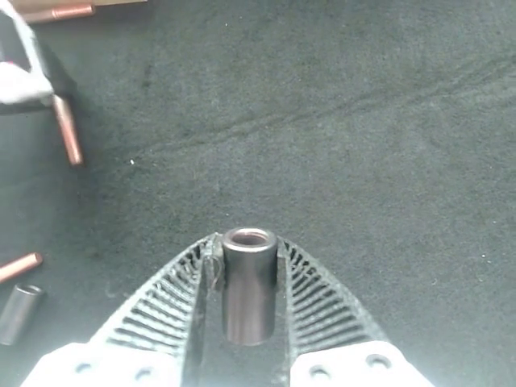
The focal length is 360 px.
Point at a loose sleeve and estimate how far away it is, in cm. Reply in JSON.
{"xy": [18, 313], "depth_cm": 22.0}
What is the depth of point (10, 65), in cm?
17.6
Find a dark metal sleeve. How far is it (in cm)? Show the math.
Location: (248, 282)
Opposite edges: (250, 228), (250, 345)
Apparent span = 345 - 228 = 117 px
Physical span ≈ 4.1 cm
Depth = focal length * physical span / apparent span = 360 * 4.1 / 117 = 12.6 cm
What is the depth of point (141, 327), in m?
0.087
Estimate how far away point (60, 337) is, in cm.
22.7
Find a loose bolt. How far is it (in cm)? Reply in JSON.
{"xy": [18, 267], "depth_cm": 23.3}
